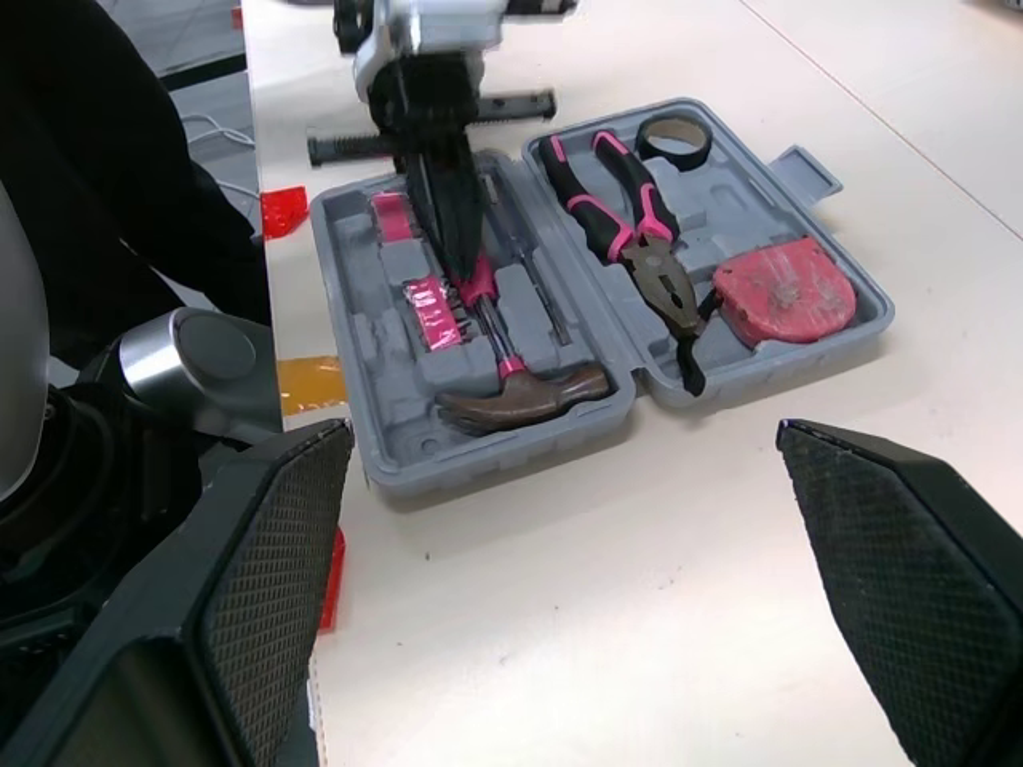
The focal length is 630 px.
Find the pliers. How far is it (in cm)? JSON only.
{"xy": [641, 246], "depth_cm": 32.1}
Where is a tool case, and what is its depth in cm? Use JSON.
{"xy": [737, 206], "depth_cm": 33.2}
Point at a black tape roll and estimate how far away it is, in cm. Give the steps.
Pixel: (688, 128)
Endpoints: (639, 129), (709, 151)
Size in the image = sqrt((709 - 639)^2 + (151 - 129)^2) = 73 px
Actual size ≈ 4.3 cm
Depth = focal length * actual size / size in the image = 630 * 4.3 / 73 = 37.1 cm
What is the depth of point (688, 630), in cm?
22.1
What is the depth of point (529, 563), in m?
0.240
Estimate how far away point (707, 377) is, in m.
0.262
